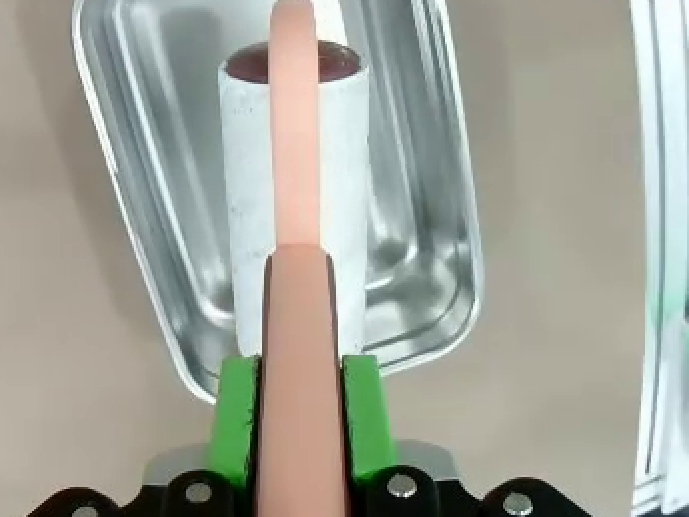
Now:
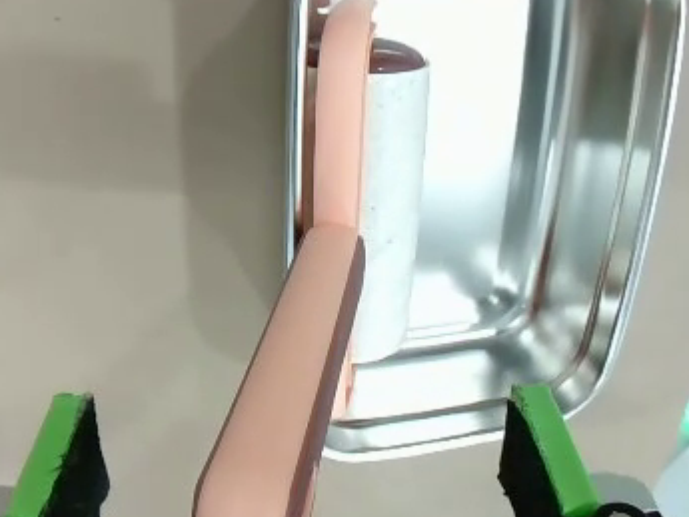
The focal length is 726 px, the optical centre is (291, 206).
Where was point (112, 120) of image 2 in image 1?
[5, 165]
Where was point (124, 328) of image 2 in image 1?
[62, 331]
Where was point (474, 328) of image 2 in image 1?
[369, 281]
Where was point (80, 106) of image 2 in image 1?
out of view
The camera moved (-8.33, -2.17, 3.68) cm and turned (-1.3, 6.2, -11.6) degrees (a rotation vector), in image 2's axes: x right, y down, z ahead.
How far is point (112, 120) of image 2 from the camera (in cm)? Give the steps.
Same point in image 1: (5, 165)
Lens distortion: too large to triangulate
Depth ≈ 23.6 cm
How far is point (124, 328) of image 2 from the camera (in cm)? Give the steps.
Same point in image 1: (62, 331)
Lens distortion: too large to triangulate
Depth ≈ 26.7 cm
